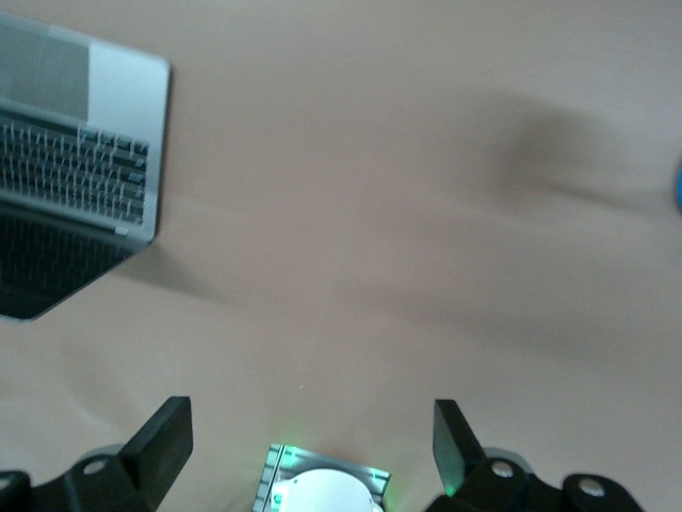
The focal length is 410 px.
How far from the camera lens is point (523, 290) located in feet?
1.70

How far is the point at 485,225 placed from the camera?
0.49m

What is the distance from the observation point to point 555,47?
41.3 centimetres

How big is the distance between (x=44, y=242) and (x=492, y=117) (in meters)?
0.51

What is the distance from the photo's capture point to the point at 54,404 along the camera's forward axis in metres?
0.64

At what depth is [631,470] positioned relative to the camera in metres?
0.62

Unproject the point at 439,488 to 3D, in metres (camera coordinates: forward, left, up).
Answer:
(0.658, -0.154, -0.370)

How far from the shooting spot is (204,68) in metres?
0.44

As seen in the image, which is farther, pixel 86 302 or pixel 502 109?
pixel 86 302

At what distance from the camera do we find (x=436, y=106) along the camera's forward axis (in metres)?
0.44

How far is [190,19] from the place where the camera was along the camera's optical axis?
42.2 cm

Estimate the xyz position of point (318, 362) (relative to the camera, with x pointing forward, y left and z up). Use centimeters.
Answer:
(57.7, 3.6, -14.6)

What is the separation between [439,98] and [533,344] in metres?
0.34

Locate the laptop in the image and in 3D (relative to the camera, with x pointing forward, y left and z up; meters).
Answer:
[75, 171], at (0.482, 0.317, 0.102)

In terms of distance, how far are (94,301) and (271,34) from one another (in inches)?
16.41

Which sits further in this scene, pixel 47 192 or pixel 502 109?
pixel 47 192

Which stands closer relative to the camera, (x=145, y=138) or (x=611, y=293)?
(x=145, y=138)

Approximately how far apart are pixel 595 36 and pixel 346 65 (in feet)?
0.82
